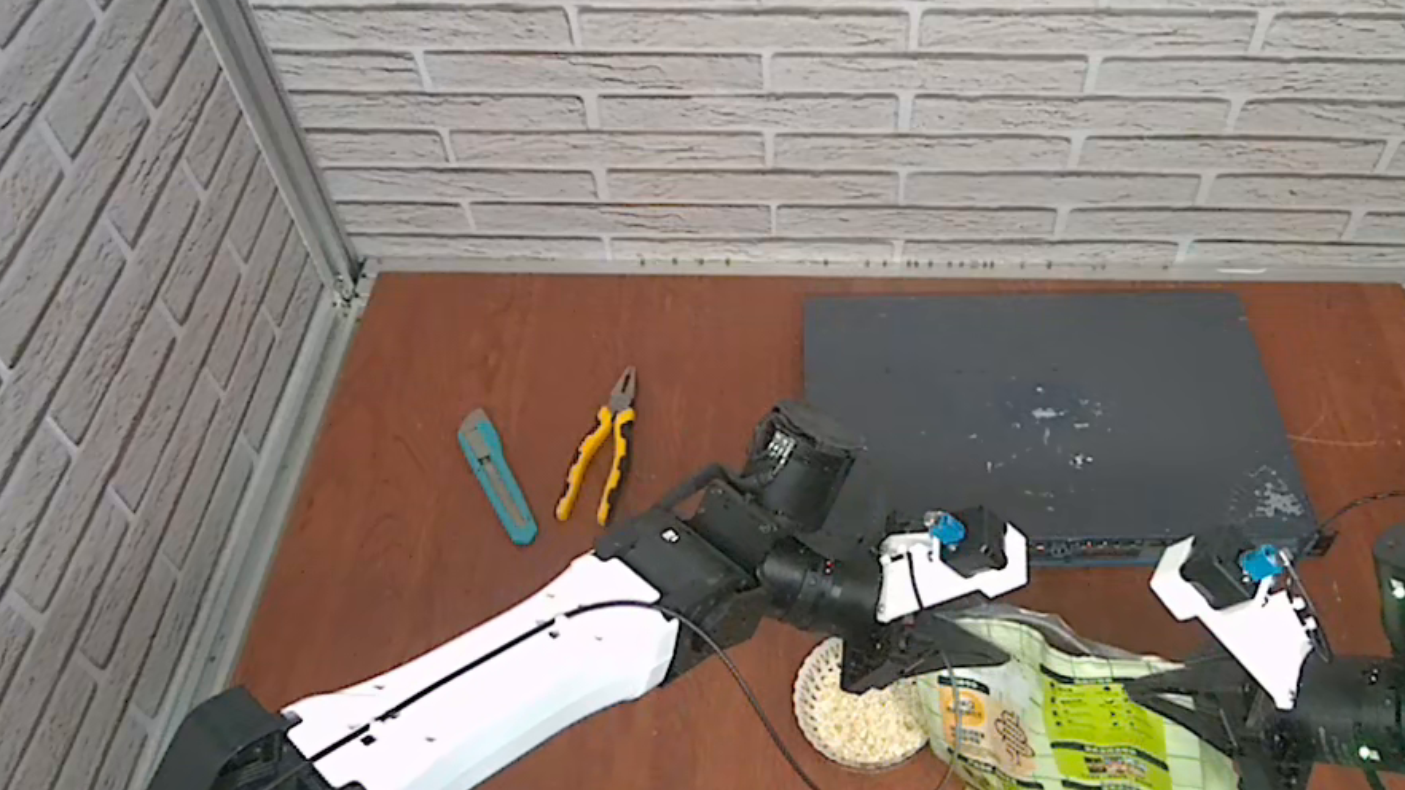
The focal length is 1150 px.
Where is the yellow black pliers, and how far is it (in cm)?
(615, 416), 109.2 cm
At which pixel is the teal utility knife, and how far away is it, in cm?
(478, 434), 108.4 cm
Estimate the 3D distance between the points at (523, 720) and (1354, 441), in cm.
87.1
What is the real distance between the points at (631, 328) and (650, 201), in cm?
13.7
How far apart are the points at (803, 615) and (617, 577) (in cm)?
13.5
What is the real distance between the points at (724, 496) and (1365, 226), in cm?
88.7
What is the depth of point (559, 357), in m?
1.163
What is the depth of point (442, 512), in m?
1.045
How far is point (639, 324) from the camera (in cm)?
119.3
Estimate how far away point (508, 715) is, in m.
0.502
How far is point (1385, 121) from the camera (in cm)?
112.7
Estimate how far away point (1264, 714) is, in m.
0.580
